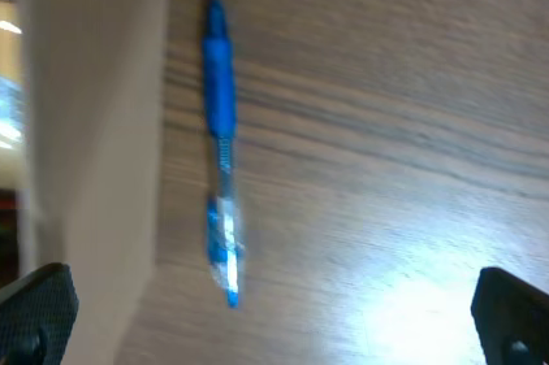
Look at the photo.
The straight-line distance between the gripper tips and the blue pen at <225, 243> is 11cm.
